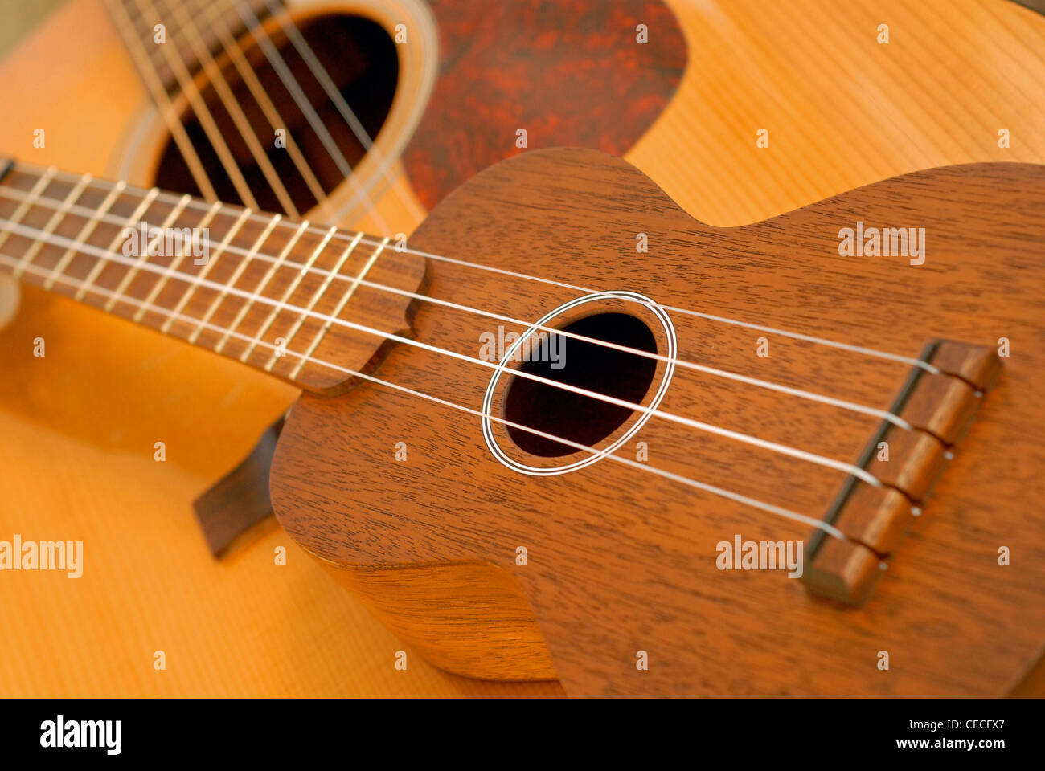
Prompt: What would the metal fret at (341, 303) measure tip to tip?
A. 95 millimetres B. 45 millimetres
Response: B.

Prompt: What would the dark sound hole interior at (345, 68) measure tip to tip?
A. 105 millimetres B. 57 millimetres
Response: A.

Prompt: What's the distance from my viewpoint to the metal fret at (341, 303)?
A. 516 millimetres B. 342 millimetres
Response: B.

